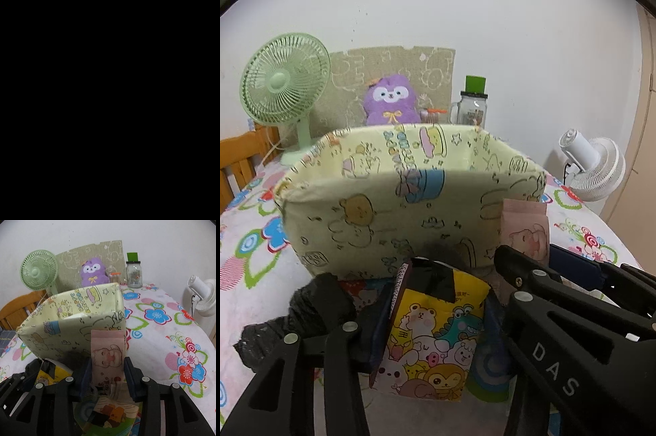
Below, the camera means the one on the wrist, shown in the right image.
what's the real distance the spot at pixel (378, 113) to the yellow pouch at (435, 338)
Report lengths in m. Estimated: 0.505 meters.
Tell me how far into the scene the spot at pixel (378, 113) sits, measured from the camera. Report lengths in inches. Roughly 17.8 inches from the viewpoint.
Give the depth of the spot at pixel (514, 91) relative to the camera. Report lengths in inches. 23.1 inches, roughly.
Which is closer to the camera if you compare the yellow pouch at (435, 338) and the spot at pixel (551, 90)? The yellow pouch at (435, 338), by the look of it.
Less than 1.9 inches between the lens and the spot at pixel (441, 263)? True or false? false
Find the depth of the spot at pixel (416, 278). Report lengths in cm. Approximately 9.9 centimeters.
